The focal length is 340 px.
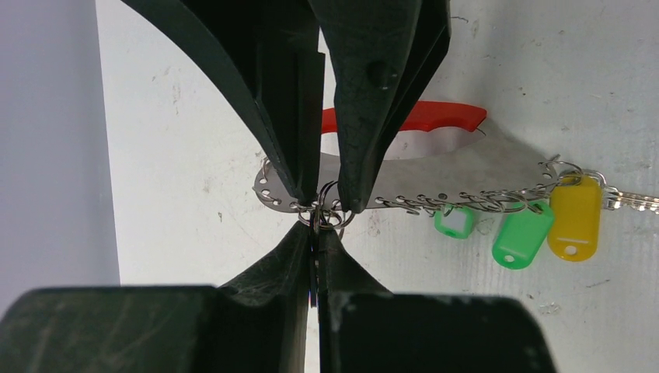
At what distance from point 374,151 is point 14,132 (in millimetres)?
570

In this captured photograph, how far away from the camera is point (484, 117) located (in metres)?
0.203

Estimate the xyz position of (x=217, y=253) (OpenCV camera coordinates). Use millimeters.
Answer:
(-127, 72, 386)

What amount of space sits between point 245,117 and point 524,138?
164mm

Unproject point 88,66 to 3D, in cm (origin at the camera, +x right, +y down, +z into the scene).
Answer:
(-37.8, -19.7, 52.6)

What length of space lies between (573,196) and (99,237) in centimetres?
64.8

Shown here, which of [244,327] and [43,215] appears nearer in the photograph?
[244,327]

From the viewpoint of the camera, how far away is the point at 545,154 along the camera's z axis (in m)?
0.189

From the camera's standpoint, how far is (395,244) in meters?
0.251

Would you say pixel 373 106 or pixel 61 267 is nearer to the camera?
pixel 373 106

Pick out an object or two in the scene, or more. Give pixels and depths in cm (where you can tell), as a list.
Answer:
- grey holed band (482, 166)
- yellow tag (574, 218): 17.8 cm
- small split ring (325, 212)
- red band (435, 116)

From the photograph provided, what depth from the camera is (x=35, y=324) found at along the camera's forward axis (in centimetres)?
3.1

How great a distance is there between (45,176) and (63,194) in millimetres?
36

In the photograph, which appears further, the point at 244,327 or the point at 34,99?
the point at 34,99

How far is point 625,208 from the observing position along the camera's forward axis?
6.75 inches

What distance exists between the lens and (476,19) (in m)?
0.202

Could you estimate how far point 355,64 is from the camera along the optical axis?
0.080 metres

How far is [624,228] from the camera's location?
173mm
